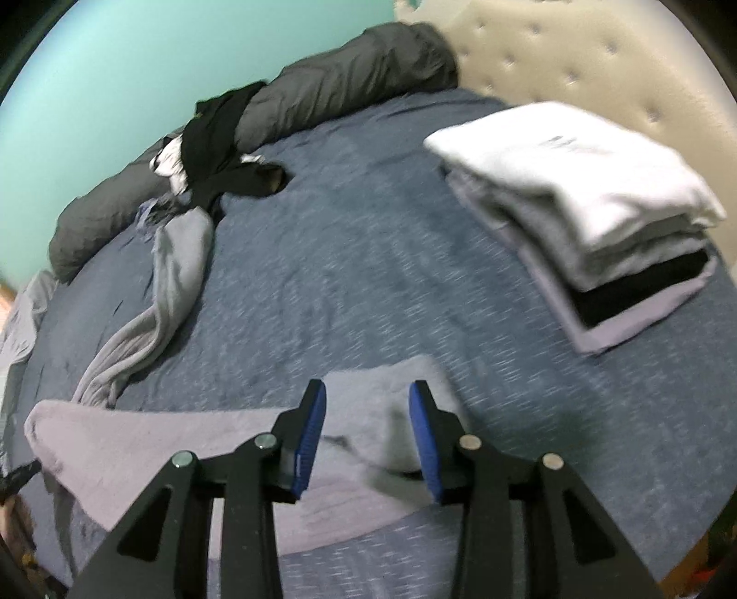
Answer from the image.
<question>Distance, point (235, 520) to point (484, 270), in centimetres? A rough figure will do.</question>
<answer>Around 30 cm</answer>
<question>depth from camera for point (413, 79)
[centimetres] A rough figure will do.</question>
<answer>Around 61 cm</answer>
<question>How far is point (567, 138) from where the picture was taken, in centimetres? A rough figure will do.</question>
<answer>Around 17 cm</answer>
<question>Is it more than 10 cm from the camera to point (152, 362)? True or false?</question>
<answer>True</answer>
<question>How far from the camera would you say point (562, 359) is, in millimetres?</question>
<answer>Around 209 mm</answer>
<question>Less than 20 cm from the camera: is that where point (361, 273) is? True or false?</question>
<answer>False</answer>
